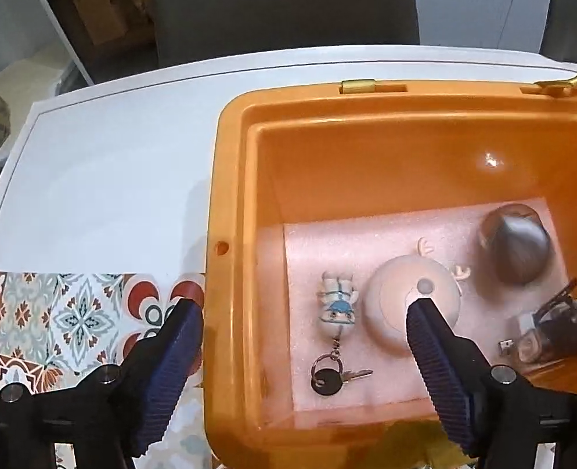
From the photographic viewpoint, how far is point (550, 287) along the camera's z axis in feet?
0.822

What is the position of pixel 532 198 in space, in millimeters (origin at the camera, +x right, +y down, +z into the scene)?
(229, -31, 279)

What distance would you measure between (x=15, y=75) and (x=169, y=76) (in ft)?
3.766

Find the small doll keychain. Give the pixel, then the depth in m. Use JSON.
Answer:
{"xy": [337, 305], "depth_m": 0.248}

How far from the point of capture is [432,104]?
188mm

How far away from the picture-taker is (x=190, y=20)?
42.3 centimetres

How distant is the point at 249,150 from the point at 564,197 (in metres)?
0.276

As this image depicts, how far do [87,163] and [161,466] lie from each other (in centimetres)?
34.5

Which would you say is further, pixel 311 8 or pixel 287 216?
pixel 311 8

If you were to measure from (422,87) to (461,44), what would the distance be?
846 millimetres

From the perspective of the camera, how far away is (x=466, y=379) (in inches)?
2.87

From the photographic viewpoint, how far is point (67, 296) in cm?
31.3

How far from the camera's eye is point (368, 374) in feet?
0.815

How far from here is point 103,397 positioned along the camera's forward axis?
0.068 meters

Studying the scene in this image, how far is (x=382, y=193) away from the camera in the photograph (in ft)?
0.872

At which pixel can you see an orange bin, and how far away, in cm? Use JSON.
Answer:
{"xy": [239, 189], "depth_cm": 17.1}

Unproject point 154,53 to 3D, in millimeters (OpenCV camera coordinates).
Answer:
(-414, -541, 931)

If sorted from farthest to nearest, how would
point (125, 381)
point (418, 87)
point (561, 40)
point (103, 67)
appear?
point (103, 67) → point (561, 40) → point (418, 87) → point (125, 381)

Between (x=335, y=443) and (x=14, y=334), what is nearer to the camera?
(x=335, y=443)
